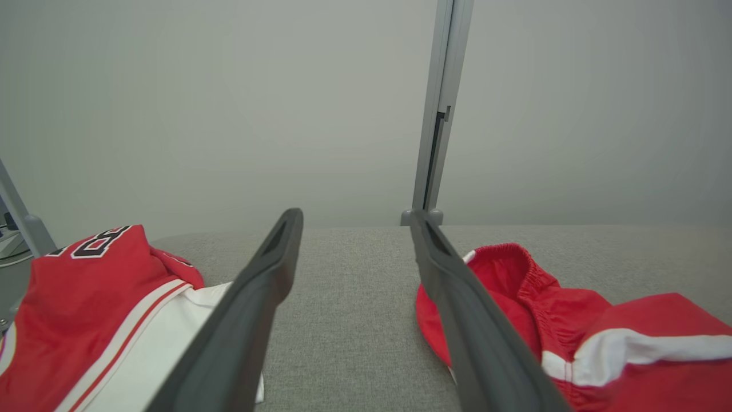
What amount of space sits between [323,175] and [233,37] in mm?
331

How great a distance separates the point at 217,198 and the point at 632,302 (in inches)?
29.57

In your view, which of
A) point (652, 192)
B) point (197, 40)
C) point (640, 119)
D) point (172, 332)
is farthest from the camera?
point (652, 192)

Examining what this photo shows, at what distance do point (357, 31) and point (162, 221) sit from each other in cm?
65.5

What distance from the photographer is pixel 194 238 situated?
0.428 m

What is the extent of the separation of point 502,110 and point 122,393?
2.395ft

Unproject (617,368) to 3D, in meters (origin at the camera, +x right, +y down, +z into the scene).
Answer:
(0.150, 0.101, 0.156)

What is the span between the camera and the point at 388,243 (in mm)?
394

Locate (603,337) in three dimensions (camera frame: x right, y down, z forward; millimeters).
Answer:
(155, 90, 173)

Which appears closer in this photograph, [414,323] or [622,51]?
[414,323]

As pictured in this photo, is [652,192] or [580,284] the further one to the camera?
[652,192]

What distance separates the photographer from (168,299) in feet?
0.825

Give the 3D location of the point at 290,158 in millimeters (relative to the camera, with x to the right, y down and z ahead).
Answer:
(-170, -91, 647)

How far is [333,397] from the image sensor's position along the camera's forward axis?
0.684 feet

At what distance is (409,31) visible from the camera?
0.538 metres

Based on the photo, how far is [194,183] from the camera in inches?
26.11

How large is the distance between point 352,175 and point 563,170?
1.744 ft

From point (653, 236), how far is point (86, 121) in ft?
3.620

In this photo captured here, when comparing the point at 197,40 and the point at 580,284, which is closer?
the point at 580,284

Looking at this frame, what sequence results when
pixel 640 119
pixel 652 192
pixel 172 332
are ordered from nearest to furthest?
pixel 172 332 → pixel 640 119 → pixel 652 192

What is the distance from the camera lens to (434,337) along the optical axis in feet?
0.759

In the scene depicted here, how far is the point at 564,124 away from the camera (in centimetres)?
63.7

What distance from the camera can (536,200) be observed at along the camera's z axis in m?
0.732
